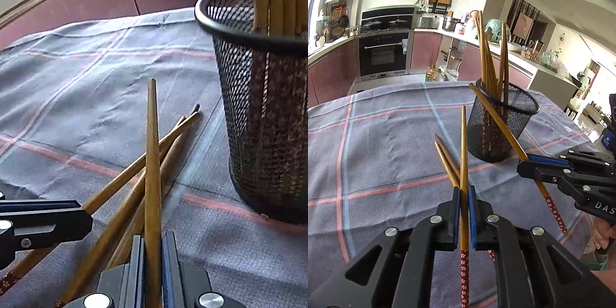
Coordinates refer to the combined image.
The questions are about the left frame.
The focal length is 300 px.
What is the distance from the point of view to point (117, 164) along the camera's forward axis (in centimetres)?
20.2

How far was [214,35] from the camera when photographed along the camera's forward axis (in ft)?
0.319

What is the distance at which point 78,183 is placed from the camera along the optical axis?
0.198 metres

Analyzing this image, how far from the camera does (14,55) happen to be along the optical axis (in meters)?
0.428

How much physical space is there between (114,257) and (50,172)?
9.6 centimetres

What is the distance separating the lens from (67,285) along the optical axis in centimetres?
14.4

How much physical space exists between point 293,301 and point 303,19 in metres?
0.126

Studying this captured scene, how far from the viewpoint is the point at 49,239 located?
5.25 inches

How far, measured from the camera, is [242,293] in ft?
0.393

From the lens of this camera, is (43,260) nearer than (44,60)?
Yes

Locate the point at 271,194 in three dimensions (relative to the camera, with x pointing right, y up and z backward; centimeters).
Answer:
(5.6, -1.9, -13.6)

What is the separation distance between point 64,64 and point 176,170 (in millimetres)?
241

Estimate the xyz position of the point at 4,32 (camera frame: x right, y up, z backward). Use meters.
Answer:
(-0.391, 0.329, -0.682)

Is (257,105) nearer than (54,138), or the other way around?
(257,105)

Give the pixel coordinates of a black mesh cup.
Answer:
(300,121)

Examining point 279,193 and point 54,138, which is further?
point 54,138

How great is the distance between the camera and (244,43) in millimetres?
86

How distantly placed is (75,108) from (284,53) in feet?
0.712
